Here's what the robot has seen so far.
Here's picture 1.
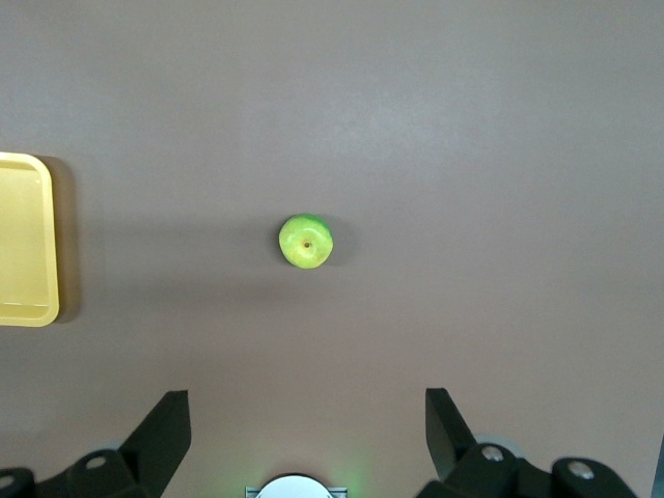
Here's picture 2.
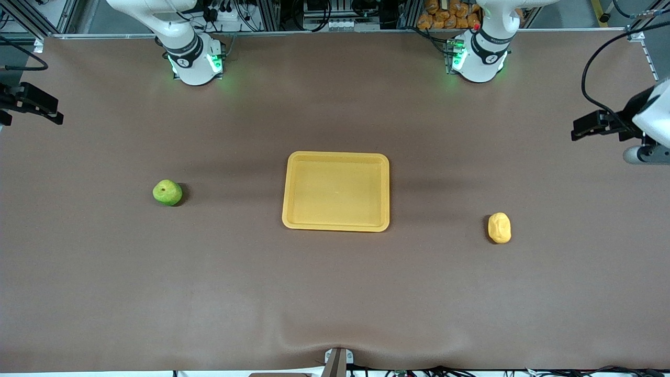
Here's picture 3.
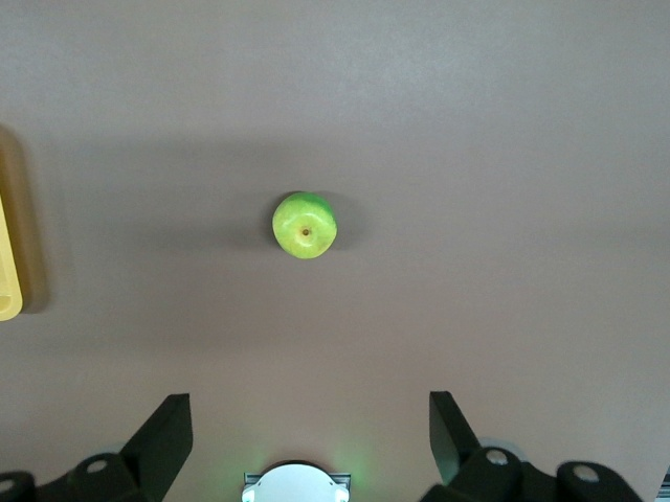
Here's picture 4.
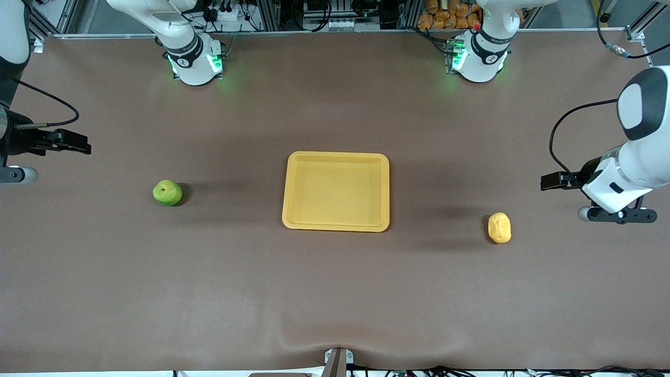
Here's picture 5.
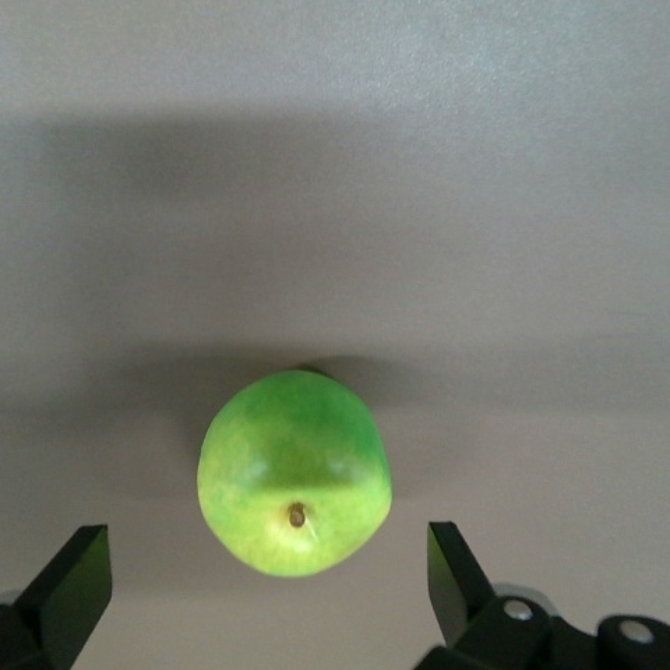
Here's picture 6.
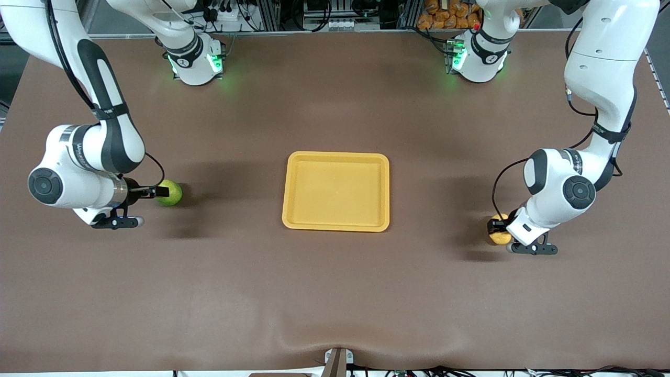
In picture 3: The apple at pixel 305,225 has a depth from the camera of forty-eight centimetres.
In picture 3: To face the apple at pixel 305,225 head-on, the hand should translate two centimetres left and five centimetres up.
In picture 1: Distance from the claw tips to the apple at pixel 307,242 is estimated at forty-two centimetres.
